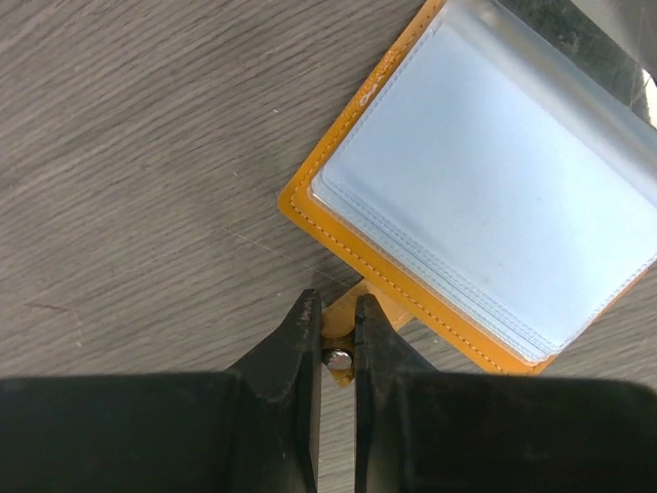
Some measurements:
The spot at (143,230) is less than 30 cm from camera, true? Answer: yes
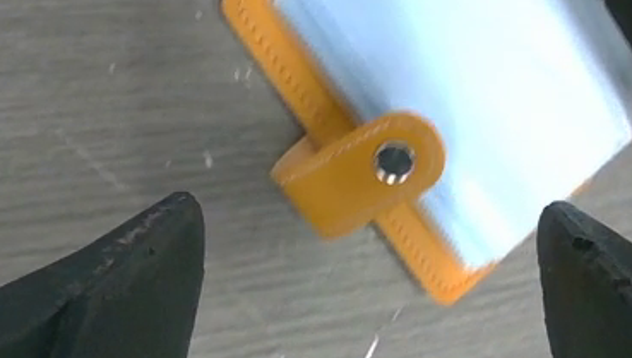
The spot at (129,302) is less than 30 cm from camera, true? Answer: yes
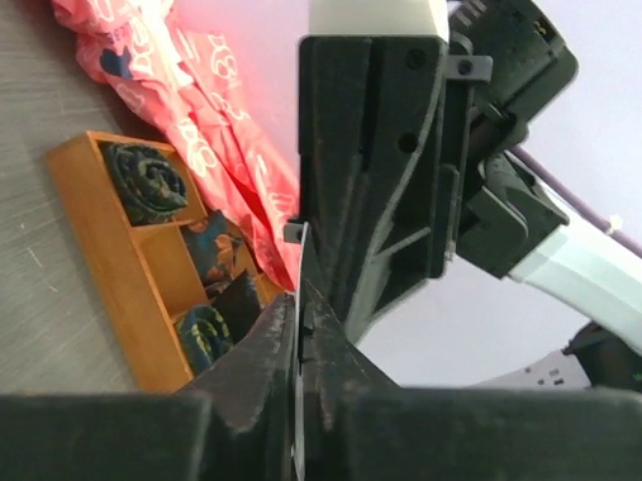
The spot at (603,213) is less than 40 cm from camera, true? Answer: no
